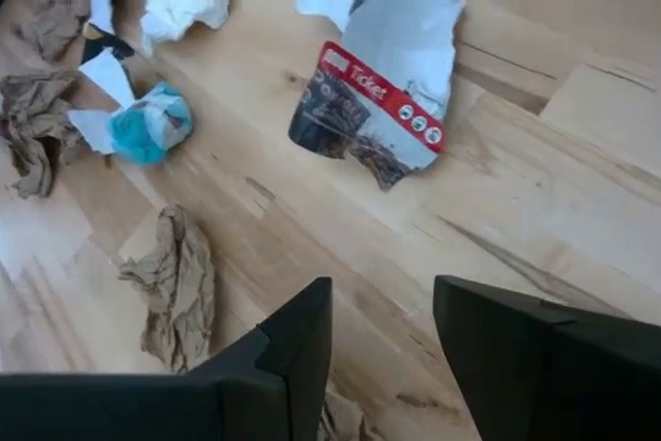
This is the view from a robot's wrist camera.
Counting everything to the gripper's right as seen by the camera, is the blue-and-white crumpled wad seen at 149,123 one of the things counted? no
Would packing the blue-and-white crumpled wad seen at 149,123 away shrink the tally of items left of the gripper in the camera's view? yes
